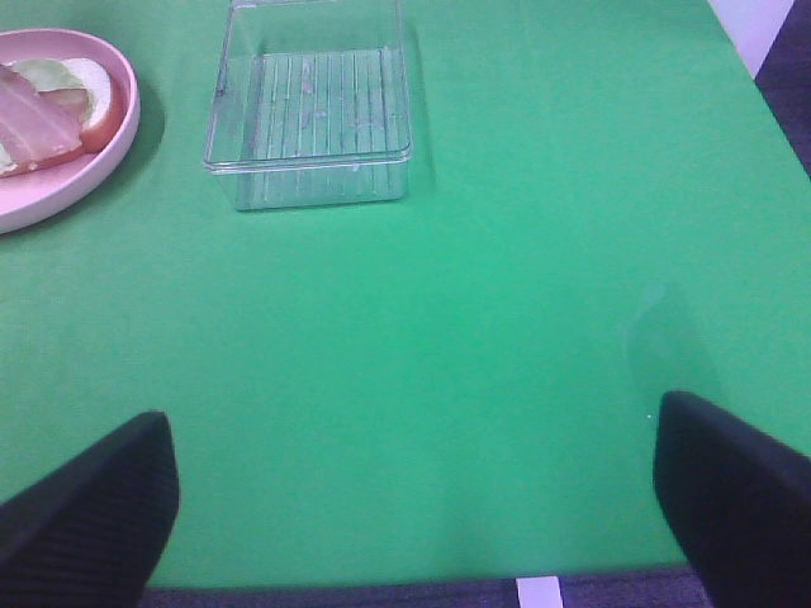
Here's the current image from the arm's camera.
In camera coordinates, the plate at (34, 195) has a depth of 44 cm.
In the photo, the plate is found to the left of the gripper.
